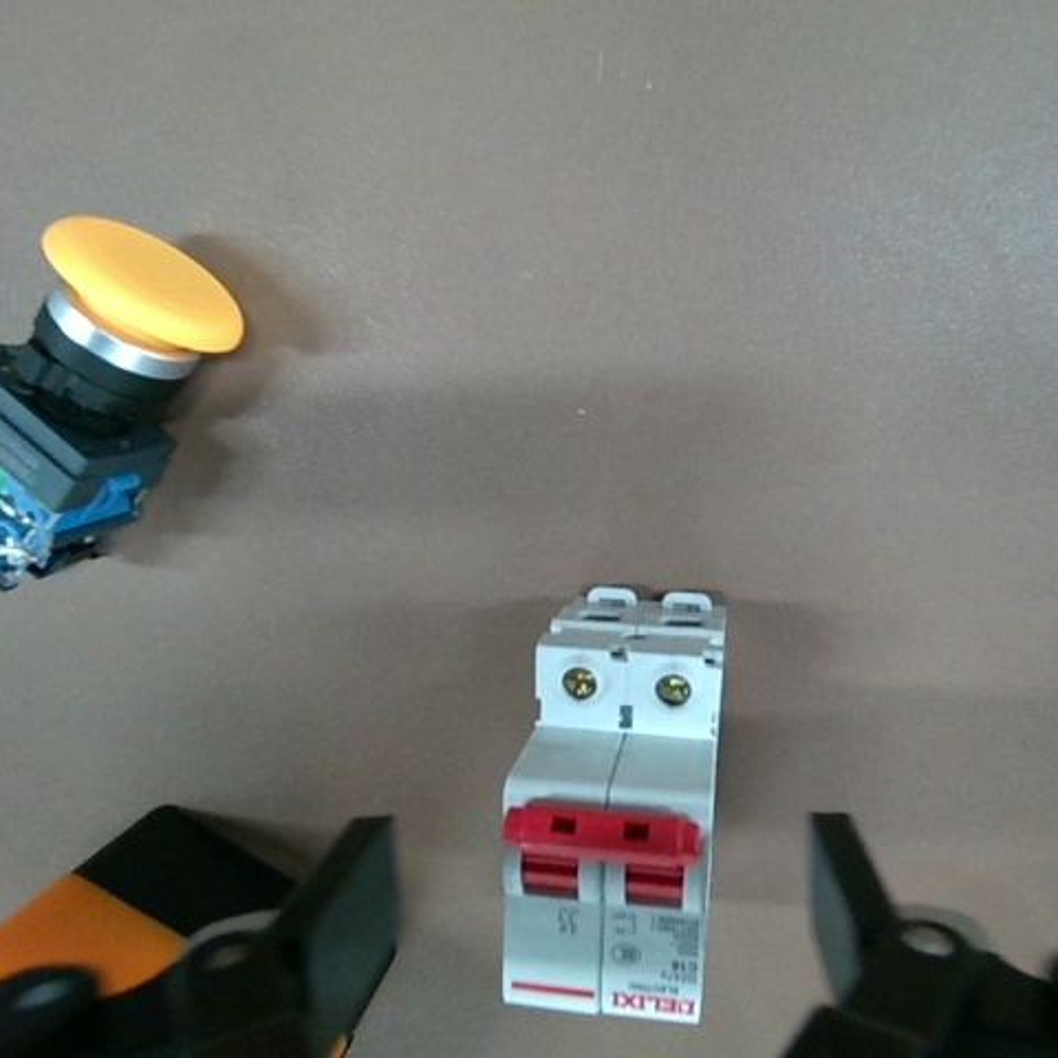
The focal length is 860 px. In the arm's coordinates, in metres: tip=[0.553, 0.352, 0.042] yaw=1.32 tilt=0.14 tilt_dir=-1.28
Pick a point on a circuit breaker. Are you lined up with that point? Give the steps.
Circuit breaker: at (613, 827)
Where the gripper would land: (601, 843)
Offset right in the picture ≈ 0.007 m
Offset up in the picture ≈ 0.017 m
Picture right, in the arm's axes = (cos(yaw), sin(yaw)) = (cos(1.32), sin(1.32)) = (0.248, 0.969)
Picture up, in the arm's axes = (-sin(yaw), cos(yaw)) = (-0.969, 0.248)
Move = offset right × picture right + offset up × picture up = 0.007 × (0.248, 0.969) + 0.017 × (-0.969, 0.248) = (-0.015, 0.011) m
Goal = tip + move = (0.553, 0.352) + (-0.015, 0.011) = (0.538, 0.363) m
Distance to move = √((-0.015)² + 0.011²) = 0.019 m
Lined up (within 0.02 m)? 0.019 < 0.02, so yes
